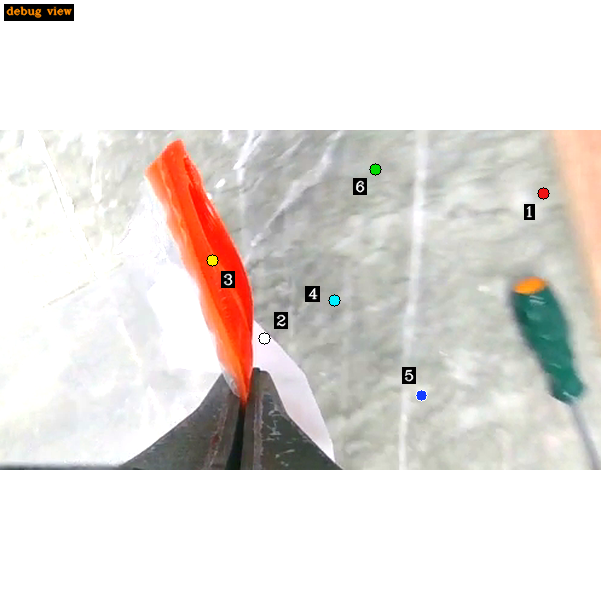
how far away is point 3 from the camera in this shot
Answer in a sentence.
From the lens, point 3 is about 4.8 inches away.
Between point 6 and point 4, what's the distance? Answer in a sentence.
The segment joining point 6 and point 4 has a length of 3.1 inches.
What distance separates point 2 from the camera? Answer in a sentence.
Point 2 lies at roughly 11.8 inches from the camera.
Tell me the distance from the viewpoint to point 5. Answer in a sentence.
The distance from the camera to point 5 comes out to 13.1 inches.
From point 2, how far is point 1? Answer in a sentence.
The distance separating point 2 and point 1 is roughly 7.8 inches.
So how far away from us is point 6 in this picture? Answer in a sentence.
The z-distance from the camera to point 6 is 12.1 inches.
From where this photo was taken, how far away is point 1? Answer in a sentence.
Point 1 is at a depth of 13.3 inches.
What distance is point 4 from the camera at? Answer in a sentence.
Point 4 is at a depth of 12.2 inches.
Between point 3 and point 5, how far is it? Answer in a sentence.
The distance separating point 5 and point 3 is roughly 9.5 inches.
